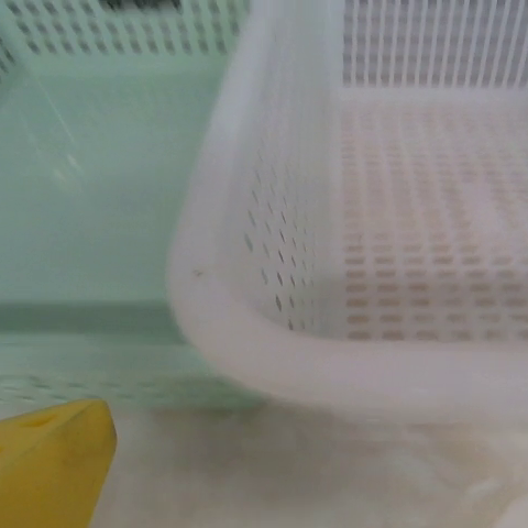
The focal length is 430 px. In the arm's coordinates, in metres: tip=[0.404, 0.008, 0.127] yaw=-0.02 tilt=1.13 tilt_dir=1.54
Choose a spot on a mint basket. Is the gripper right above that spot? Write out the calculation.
Mint basket: at (78, 220)
Going straight down, the gripper lands at: (317, 516)
Gap right in the picture ≈ -0.161 m
Gap up in the picture ≈ 0.168 m
Picture right, in the arm's axes = (cos(yaw), sin(yaw)) = (cos(-0.02), sin(-0.02)) = (1.000, -0.020)
Picture up, in the arm's axes = (-sin(yaw), cos(yaw)) = (0.020, 1.000)
Move = gap right * picture right + gap up * picture up = -0.161 * (1.000, -0.020) + 0.168 * (0.020, 1.000) = (-0.158, 0.171) m
New position = tip + move = (0.404, 0.008) + (-0.158, 0.171) = (0.246, 0.179) m
Distance to move = sqrt((-0.158)^2 + 0.171^2) = 0.233 m
Lined up (within 0.02 m)? 0.233 >= 0.02, so no
